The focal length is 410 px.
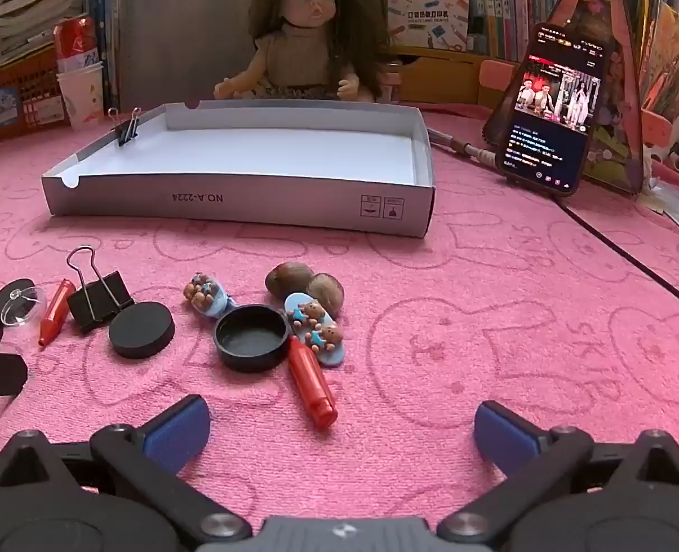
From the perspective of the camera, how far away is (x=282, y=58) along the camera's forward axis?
491 millimetres

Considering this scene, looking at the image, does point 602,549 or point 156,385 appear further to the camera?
point 156,385

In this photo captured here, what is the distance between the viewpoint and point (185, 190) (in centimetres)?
26.5

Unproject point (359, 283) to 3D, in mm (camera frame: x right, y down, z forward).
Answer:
(11, 4, 228)

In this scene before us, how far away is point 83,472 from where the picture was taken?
0.240ft

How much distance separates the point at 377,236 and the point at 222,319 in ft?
0.398

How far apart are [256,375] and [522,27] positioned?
24.71 inches

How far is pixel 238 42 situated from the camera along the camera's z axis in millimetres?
539

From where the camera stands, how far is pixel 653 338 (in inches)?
7.61

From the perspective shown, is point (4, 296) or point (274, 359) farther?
point (4, 296)

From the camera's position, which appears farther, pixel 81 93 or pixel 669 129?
pixel 81 93

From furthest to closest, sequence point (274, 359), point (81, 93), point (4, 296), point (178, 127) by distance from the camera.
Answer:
1. point (81, 93)
2. point (178, 127)
3. point (4, 296)
4. point (274, 359)

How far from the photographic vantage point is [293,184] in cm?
25.5

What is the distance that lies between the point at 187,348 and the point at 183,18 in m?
0.572

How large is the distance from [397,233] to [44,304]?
8.77 inches

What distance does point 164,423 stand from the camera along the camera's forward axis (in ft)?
0.335

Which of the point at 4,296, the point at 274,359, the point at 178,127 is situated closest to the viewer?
the point at 274,359

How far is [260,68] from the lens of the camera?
508 millimetres

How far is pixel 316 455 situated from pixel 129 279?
153 millimetres

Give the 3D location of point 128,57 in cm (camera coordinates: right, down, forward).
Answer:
(-33.4, -35.2, 54.3)

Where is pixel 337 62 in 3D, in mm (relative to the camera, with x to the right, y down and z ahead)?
(-3, -269, 483)

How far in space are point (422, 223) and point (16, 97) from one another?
0.756 meters

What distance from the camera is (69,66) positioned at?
46.5cm
